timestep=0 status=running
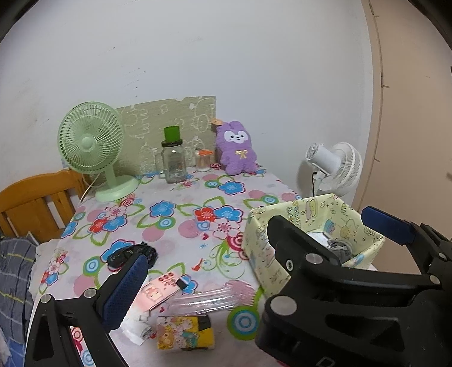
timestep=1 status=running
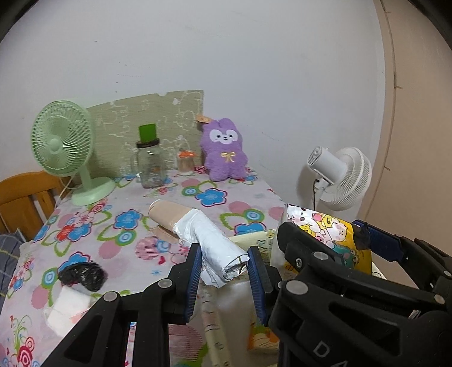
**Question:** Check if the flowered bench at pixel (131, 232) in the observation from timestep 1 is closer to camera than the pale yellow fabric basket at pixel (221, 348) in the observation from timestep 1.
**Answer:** nope

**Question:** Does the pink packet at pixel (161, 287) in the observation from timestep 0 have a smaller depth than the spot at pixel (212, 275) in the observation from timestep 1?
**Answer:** nope

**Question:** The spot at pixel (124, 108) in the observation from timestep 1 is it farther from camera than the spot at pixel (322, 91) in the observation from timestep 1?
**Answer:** nope

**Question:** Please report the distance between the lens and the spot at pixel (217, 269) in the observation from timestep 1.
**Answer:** roughly 10.4 centimetres

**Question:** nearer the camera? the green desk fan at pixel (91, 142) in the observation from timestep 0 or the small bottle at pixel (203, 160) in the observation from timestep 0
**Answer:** the green desk fan

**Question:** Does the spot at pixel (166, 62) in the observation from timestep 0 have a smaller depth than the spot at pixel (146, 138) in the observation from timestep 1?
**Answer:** nope

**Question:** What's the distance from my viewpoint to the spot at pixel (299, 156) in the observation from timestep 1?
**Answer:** roughly 78.0 centimetres

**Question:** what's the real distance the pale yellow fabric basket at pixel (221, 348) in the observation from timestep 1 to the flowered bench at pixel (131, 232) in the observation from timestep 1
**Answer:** roughly 32.0 centimetres

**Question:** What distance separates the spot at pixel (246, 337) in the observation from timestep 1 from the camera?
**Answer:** roughly 16.1 centimetres

